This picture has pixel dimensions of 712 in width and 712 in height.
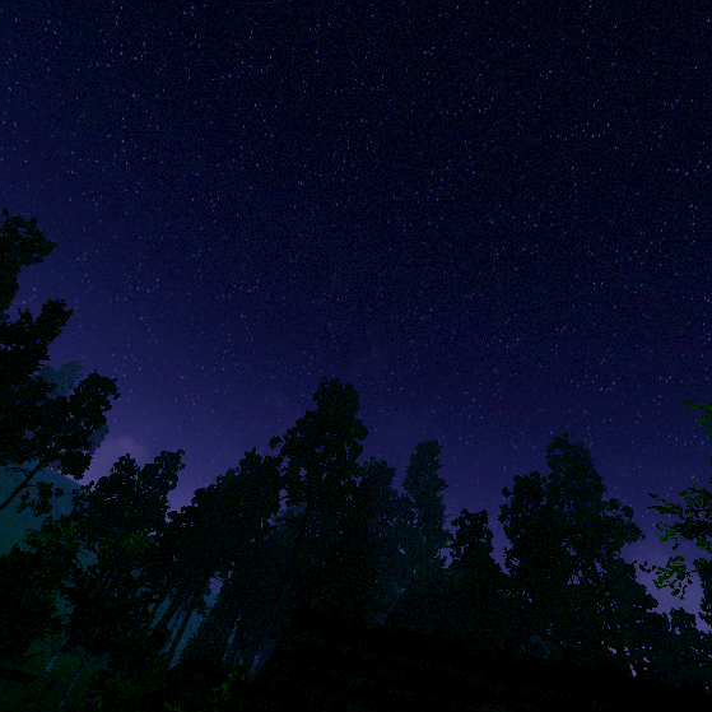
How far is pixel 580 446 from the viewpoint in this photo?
255 ft

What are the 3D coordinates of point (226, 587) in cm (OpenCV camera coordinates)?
(-2005, 3600, 6504)

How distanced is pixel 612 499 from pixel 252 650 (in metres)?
64.3

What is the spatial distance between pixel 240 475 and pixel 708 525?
7539 cm

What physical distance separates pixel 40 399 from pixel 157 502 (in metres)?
28.8

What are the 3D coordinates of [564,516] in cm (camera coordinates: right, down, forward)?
(3777, 2891, 7329)

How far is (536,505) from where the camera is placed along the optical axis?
227 feet

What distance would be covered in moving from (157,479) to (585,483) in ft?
255

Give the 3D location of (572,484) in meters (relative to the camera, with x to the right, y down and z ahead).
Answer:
(39.97, 23.67, 74.63)

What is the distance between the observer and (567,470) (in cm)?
7601

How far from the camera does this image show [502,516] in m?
68.8

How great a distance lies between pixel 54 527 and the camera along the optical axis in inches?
1605

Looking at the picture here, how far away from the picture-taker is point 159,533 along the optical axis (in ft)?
200

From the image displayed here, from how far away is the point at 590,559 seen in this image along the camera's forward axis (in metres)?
66.5

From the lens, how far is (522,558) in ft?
212

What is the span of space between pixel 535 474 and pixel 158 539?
60126mm

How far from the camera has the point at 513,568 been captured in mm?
67859
